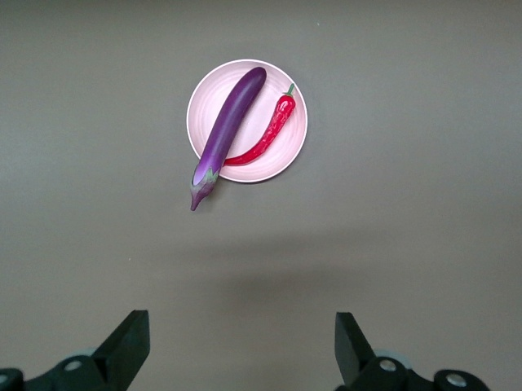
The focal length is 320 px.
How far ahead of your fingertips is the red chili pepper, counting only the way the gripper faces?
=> 14.0 in
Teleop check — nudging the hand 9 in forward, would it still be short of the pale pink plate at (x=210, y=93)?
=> yes
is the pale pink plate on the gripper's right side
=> no
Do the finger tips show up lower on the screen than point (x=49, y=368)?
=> no
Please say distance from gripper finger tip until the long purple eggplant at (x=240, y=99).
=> 15.6 in
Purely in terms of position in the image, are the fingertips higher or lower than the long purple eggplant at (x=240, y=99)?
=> lower
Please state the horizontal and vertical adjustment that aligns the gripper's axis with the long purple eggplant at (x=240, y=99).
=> 1.1 in to the left, then 7.4 in up
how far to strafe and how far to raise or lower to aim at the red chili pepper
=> 1.8 in to the right, then 7.1 in up
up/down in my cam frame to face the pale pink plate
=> up
